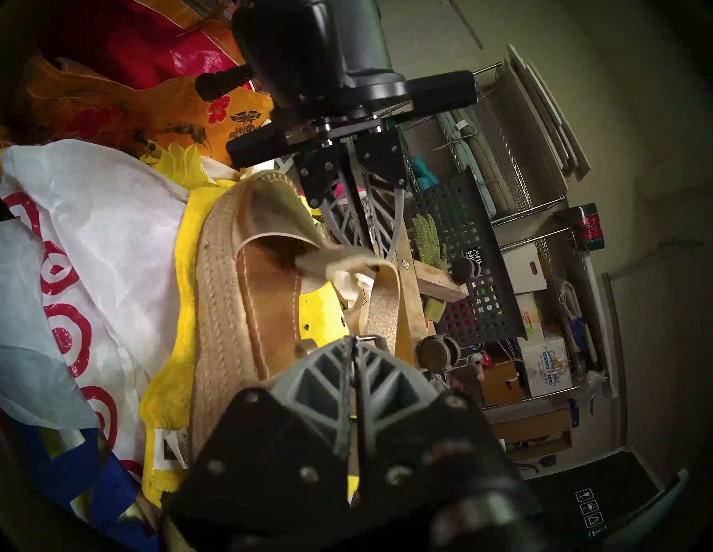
Need depth of point x=328, y=300 from the camera. Measure in m. No need to be exact. Number only.

0.4

Which is closer to the camera if you compare point x=275, y=123 and the yellow cloth at x=181, y=277?

point x=275, y=123

Find the depth of point x=489, y=400. Measure in m. No need to be exact. Number only.

1.9

What's the depth to point x=526, y=354 in m? No need to be exact. Number only.

1.8

In terms of distance from the camera, by what margin does point x=421, y=131 exceed point x=544, y=387 in m? No need to be exact. Number only.

0.5

Depth of point x=602, y=256 from the viewer in m? No need to be exact. Number only.

1.9

Please give distance of the yellow cloth at x=181, y=277 from point x=544, y=387. Measure in m. No need to be exact. Number only.

2.4

